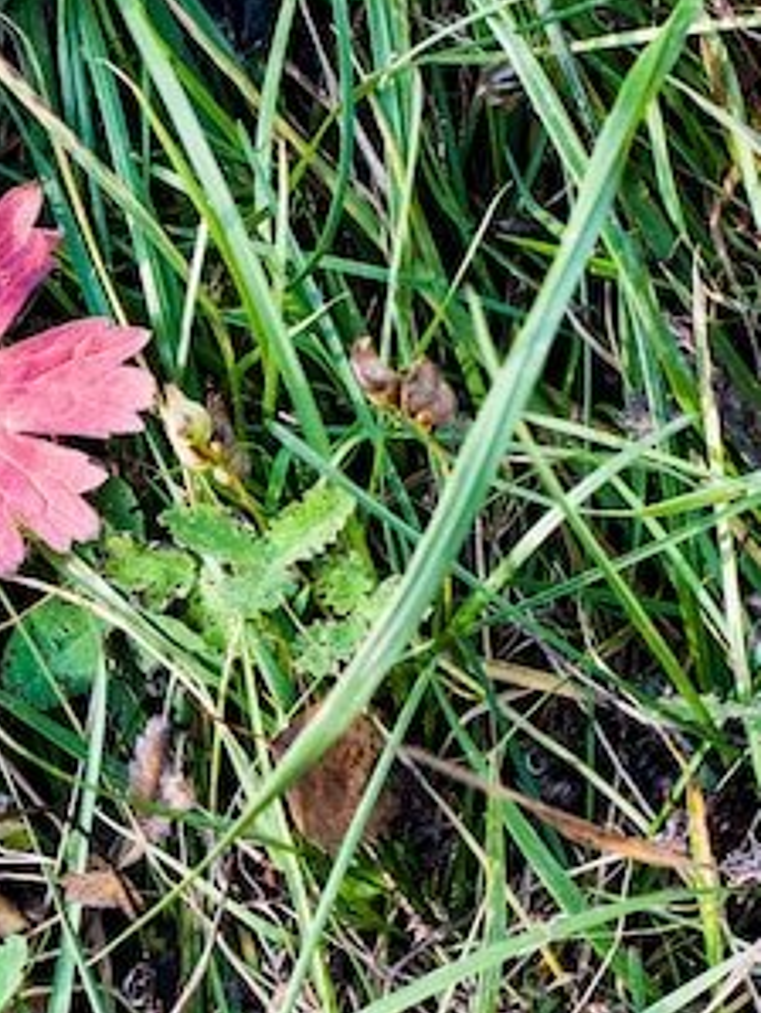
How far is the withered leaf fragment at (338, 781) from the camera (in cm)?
58.4
